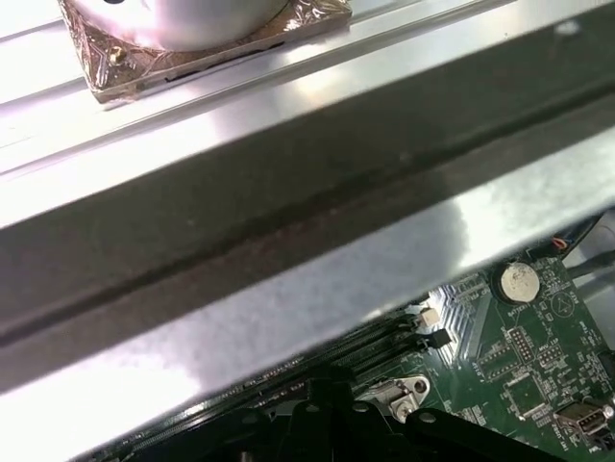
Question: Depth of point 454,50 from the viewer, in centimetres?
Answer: The camera sees point 454,50 at a depth of 24.0 cm.

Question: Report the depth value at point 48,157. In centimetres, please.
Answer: The depth of point 48,157 is 21.0 cm.

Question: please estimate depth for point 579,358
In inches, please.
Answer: From where the picture was taken, point 579,358 is about 7.3 in away.

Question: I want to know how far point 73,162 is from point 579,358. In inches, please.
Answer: The straight-line distance between point 73,162 and point 579,358 is 11.3 in.

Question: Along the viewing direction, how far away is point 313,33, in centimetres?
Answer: Point 313,33 appears at a camera distance of 23.3 cm.

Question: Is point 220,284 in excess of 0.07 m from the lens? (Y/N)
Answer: N

